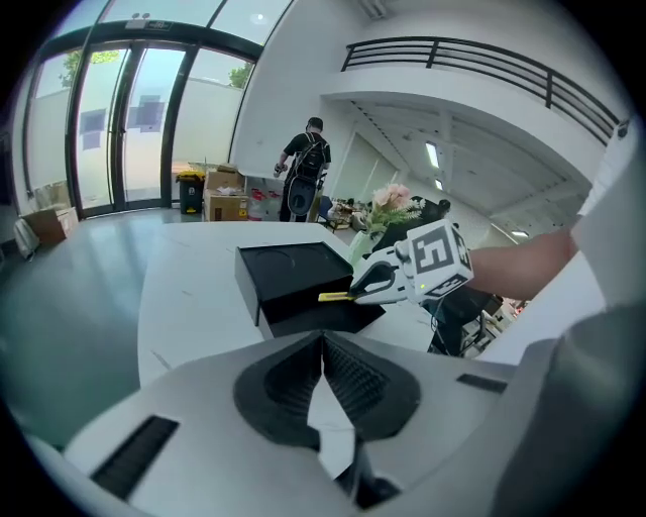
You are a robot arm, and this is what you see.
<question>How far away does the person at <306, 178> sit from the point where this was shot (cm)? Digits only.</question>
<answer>163.4</answer>
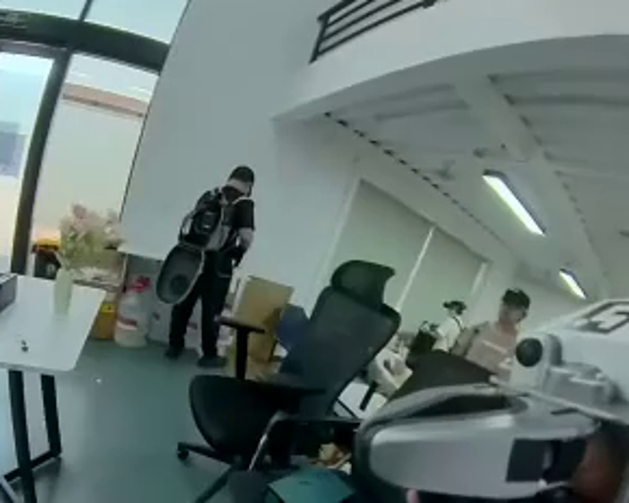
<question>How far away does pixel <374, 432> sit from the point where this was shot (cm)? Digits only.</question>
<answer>11.9</answer>
